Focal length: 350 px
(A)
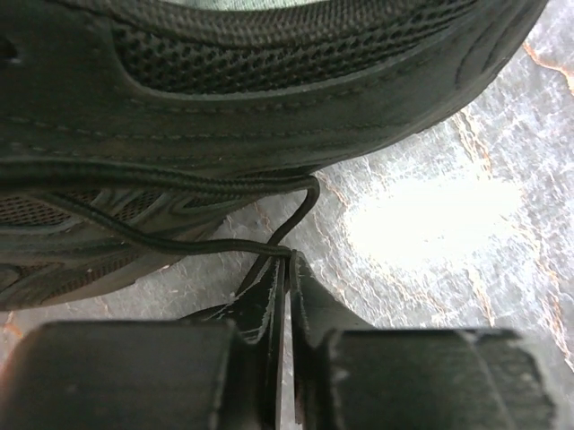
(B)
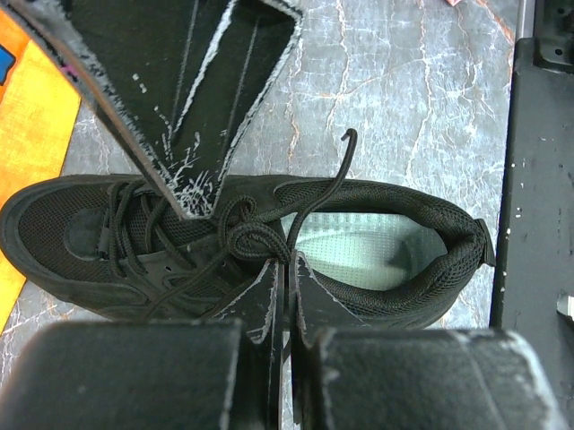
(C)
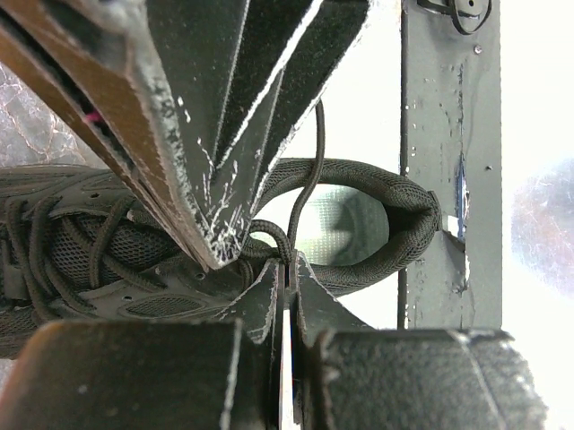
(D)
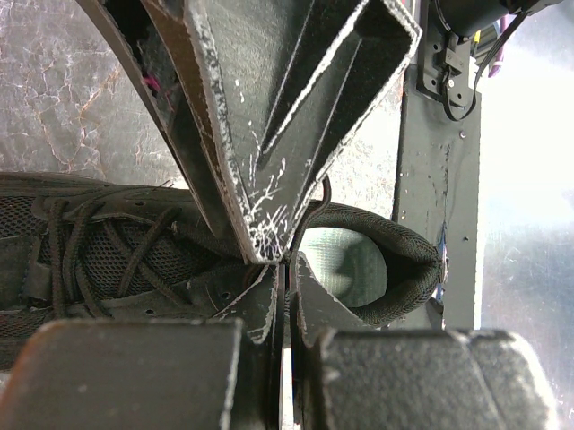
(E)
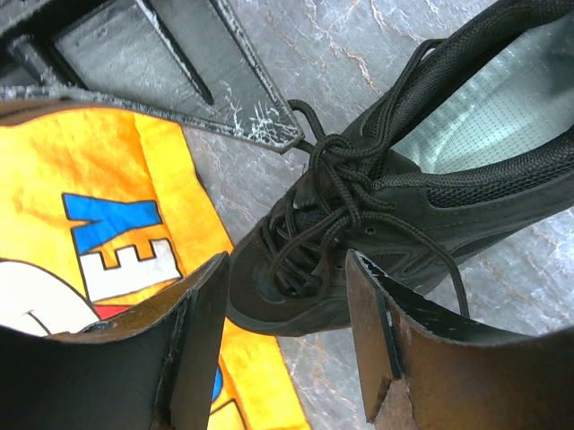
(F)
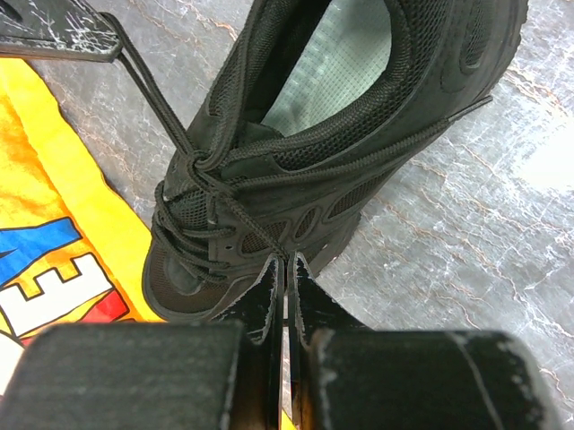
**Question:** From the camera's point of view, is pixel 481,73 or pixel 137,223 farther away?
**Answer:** Pixel 137,223

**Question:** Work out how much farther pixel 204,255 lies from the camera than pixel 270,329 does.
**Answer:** ~11.0 centimeters

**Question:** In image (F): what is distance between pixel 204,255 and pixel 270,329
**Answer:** ~11.8 centimeters

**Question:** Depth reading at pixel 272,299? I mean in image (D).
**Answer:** ~9.4 centimeters

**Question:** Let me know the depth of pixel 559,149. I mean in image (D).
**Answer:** ~47.7 centimeters

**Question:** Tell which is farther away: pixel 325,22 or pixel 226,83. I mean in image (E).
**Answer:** Pixel 325,22

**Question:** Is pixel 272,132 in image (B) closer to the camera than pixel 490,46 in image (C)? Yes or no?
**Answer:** Yes

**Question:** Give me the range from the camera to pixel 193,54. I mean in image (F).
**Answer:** ~24.8 centimeters

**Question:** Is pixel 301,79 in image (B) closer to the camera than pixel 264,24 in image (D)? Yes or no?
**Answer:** No

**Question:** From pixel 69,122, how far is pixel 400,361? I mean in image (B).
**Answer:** ~31.8 centimeters

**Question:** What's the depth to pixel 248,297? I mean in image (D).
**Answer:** ~9.6 centimeters

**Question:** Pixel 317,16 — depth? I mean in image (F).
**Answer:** ~15.3 centimeters

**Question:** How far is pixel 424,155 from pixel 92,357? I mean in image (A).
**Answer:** ~14.4 centimeters

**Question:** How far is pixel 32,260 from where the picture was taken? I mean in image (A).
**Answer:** ~9.8 centimeters

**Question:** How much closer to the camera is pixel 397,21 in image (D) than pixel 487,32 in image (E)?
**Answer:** 3.8 centimeters

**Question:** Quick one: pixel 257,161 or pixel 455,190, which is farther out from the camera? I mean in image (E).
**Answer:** Pixel 257,161

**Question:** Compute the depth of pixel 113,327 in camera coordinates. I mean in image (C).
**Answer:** ~3.4 centimeters

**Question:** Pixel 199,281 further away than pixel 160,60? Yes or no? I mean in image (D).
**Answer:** Yes

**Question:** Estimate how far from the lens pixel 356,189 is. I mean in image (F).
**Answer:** ~15.6 centimeters

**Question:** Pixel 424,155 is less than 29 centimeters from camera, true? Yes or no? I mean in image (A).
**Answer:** Yes

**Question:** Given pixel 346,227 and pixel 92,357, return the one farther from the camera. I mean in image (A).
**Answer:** Pixel 346,227

